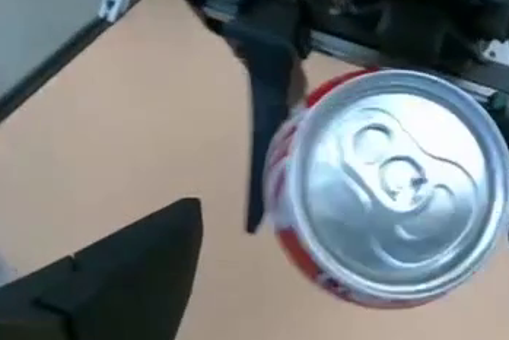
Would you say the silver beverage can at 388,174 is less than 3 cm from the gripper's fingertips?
yes
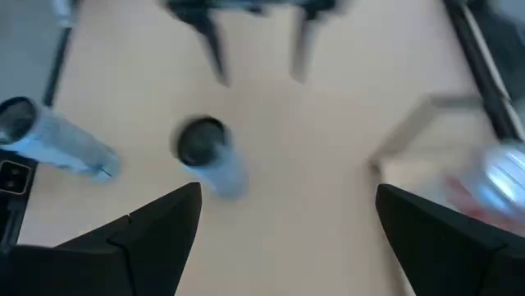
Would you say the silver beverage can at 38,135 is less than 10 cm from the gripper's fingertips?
no
